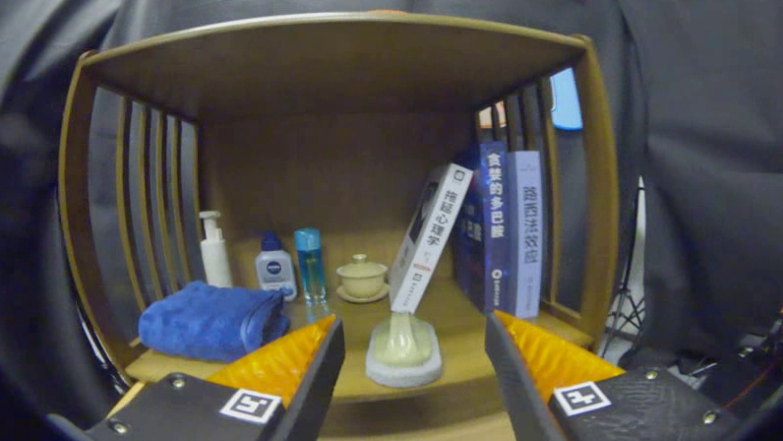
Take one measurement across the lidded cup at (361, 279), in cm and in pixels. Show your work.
Real span: about 7.5 cm
Edge pixels: (336, 279), (386, 279)
Span in the image = 386 - 336 = 50 px
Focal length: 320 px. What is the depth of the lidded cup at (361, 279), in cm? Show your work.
Distance from the camera = focal length * real span / span in the image = 320 * 7.5 / 50 = 48.0 cm
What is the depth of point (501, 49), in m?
0.308
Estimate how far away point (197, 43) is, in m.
0.216
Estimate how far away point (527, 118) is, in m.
0.422
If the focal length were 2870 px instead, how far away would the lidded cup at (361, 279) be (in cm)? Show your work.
Distance from the camera = focal length * real span / span in the image = 2870 * 7.5 / 50 = 430.5 cm
